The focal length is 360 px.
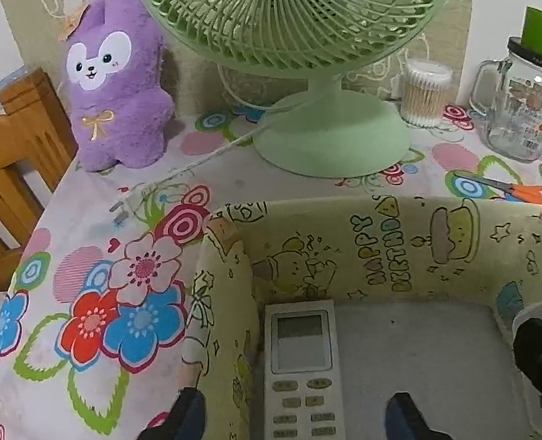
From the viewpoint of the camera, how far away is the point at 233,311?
0.17 metres

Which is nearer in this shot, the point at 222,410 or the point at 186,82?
the point at 222,410

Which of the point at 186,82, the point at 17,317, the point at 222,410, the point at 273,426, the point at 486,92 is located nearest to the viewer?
the point at 222,410

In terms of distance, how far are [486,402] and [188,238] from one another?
10.45 inches

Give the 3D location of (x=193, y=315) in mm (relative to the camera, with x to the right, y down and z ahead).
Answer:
(-32, 38, 138)

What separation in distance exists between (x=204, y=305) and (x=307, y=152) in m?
0.24

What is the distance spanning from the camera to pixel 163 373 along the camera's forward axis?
22.1 centimetres

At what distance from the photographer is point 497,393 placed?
0.17 m

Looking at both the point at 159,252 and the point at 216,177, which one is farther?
the point at 216,177

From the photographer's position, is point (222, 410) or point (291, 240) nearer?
point (222, 410)

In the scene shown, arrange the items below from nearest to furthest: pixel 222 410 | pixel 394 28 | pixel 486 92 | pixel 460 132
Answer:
pixel 222 410
pixel 394 28
pixel 486 92
pixel 460 132

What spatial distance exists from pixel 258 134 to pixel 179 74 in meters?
0.15

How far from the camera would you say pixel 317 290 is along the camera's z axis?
0.21 meters

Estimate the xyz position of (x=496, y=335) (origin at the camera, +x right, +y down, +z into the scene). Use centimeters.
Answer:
(15.6, 7.2, 20.1)

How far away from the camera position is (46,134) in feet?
1.41

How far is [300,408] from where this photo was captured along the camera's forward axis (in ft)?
0.56

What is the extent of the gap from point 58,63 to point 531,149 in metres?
0.60

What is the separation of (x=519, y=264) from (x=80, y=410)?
0.32 m

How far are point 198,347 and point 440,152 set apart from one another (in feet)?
1.12

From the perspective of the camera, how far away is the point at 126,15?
0.33 meters

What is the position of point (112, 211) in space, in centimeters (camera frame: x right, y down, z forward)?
(-16.6, -1.5, 35.1)

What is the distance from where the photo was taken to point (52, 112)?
1.378 feet

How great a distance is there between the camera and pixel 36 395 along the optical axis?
8.47 inches
